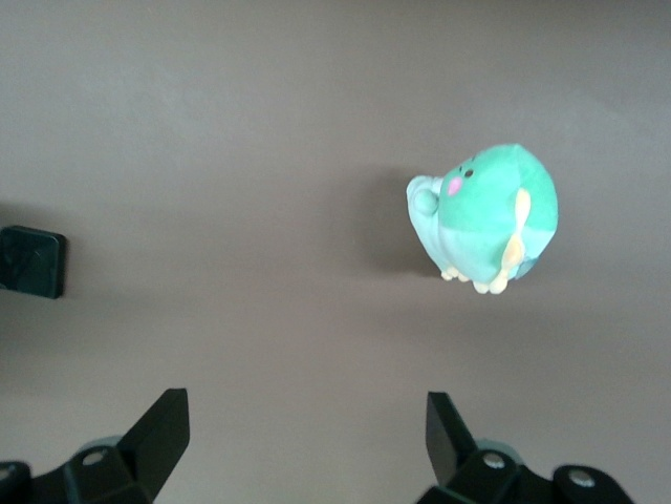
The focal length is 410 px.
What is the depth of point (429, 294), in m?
0.536
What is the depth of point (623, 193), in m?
0.512
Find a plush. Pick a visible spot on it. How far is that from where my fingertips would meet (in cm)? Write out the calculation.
Where the fingertips would meet: at (311, 401), depth ≈ 16.4 cm
Plush: at (483, 219), depth ≈ 34.4 cm
Ahead = object depth − fingertip depth = 34.4 − 16.4 = 18.0 cm
Right of the fingertips ≈ 13.4 cm
Down from the fingertips ≈ -8.8 cm
Straight-line distance = √(ahead² + right² + down²) = √(18.0² + 13.4² + (-8.8)²) = 24.1 cm
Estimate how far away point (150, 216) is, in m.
0.512
